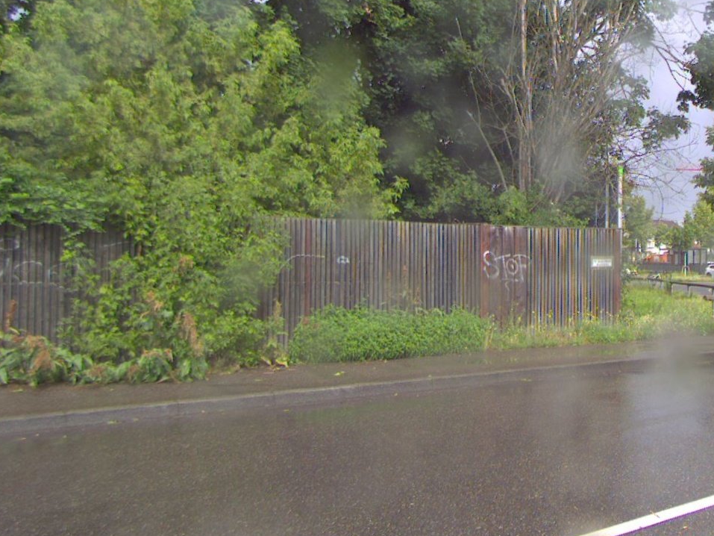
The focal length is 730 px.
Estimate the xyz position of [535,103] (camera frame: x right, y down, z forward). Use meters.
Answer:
(3.99, -3.55, 15.95)

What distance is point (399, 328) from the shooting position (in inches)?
442

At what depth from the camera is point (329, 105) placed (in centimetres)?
1260

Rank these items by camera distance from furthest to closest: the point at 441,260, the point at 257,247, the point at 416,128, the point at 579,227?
the point at 416,128, the point at 579,227, the point at 441,260, the point at 257,247

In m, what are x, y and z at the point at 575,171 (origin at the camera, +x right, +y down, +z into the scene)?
(4.45, -1.89, 14.44)

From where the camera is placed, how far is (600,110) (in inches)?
534

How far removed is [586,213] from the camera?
15833mm

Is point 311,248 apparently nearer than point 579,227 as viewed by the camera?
Yes

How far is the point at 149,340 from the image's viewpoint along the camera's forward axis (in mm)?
9723

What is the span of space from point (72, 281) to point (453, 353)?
5.34m

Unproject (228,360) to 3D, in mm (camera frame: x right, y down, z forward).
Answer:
(-1611, 1155, 10104)

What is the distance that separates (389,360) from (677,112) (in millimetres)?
12750

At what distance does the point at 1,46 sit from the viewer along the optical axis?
12.6 meters

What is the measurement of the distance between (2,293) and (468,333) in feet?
20.6

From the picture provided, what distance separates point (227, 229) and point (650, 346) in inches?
264

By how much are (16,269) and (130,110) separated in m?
3.21

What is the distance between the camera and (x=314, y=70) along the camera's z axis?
14.3 m

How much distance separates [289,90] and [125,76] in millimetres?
2693

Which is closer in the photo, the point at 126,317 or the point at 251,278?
the point at 126,317

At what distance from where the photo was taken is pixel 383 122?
1670 centimetres

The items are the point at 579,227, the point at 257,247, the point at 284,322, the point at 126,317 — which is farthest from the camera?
the point at 579,227

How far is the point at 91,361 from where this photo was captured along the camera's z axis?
29.2 feet

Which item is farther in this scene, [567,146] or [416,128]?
[416,128]
